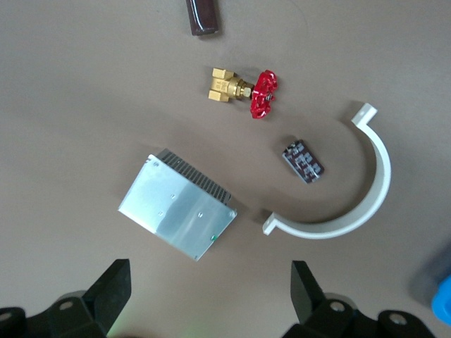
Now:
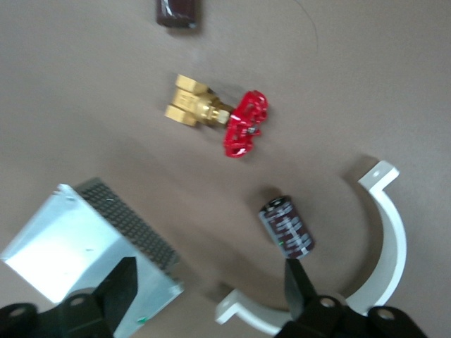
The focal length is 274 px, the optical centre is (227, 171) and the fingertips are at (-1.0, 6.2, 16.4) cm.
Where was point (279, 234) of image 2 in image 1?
[297, 166]
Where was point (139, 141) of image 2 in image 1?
[192, 119]
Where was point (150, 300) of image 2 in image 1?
[217, 223]
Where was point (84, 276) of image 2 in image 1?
[171, 212]
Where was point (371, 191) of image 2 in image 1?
[358, 127]
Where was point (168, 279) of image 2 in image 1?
[226, 207]
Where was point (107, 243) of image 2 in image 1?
[184, 190]
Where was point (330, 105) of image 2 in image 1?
[322, 69]
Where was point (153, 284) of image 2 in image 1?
[217, 212]
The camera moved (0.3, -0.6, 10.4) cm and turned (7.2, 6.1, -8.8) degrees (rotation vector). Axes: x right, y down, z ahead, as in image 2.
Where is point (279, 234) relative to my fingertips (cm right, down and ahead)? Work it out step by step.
In image 1: (297, 166)
Lens distortion: small
Without the rotation = (297, 166) rotated by (-7.2, -6.1, 8.8) degrees = (264, 209)
Shift in y = 209 − 234 = -25 px
Pixels from centre = 209 − 171 = 38 px
Depth = (focal length × move down − pixels from centre × move ahead) / shift = (274 × (-0.6) − 38 × 10.4) / (-25) = (-164.4 − 395.2) / (-25) = -559.6 / (-25) = 22.4 cm
Right of the camera = (x − centre x) × depth / focal length = (279 − 227) × 22.4 / 274 = 4.3 cm
Down from the camera = (y − centre y) × depth / focal length = (234 − 171) × 22.4 / 274 = 5.2 cm
Offset = (right, down, depth) − fingertips = (4.3, 5.2, 22.4) − (-1.0, 6.2, 16.4) = (5.3, -1.0, 6.0) cm
If I closed now, would that point be between the fingertips? no
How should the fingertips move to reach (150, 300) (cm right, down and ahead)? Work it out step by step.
In image 1: (217, 223)
Lens distortion: small
Without the rotation = (217, 223) rotated by (-7.2, -6.1, 8.8) degrees = (176, 256)
Shift in y = 256 − 300 = -44 px
Pixels from centre = 256 − 171 = 85 px
Depth = (focal length × move down − pixels from centre × move ahead) / shift = (274 × (-0.6) − 85 × 10.4) / (-44) = (-164.4 − 884) / (-44) = -1048.4 / (-44) = 23.8 cm
Right of the camera = (x − centre x) × depth / focal length = (150 − 227) × 23.8 / 274 = -6.7 cm
Down from the camera = (y − centre y) × depth / focal length = (300 − 171) × 23.8 / 274 = 11.2 cm
Offset = (right, down, depth) − fingertips = (-6.7, 11.2, 23.8) − (-1.0, 6.2, 16.4) = (-5.7, 5.0, 7.4) cm
If I closed now, would that point be between the fingertips? no
